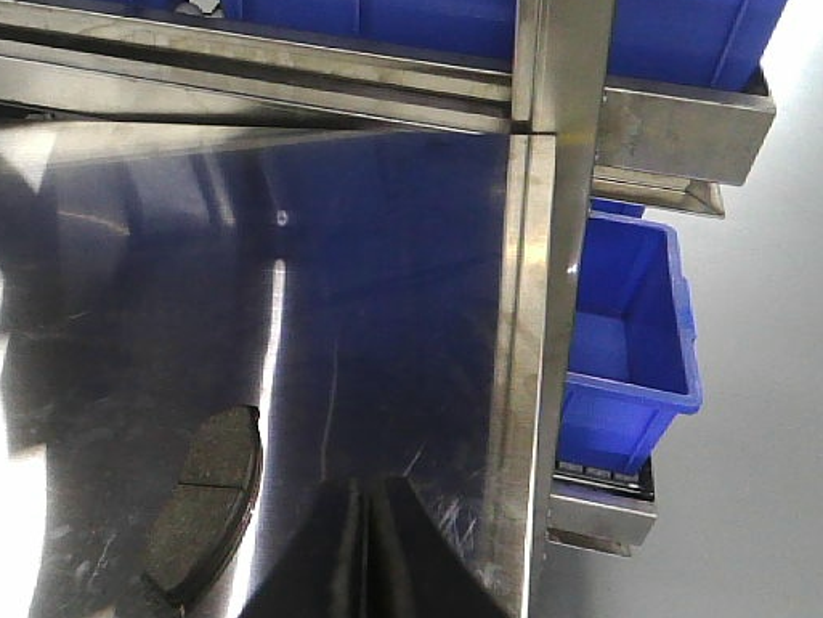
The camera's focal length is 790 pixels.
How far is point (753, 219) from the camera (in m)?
1.718
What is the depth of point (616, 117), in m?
0.630
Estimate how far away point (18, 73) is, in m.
0.657
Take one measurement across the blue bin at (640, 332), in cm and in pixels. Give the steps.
True size ≈ 36.9 cm
Edge pixels: (623, 472), (655, 224)
Apparent size = √((655 - 623)² + (472 - 224)²) = 250 px
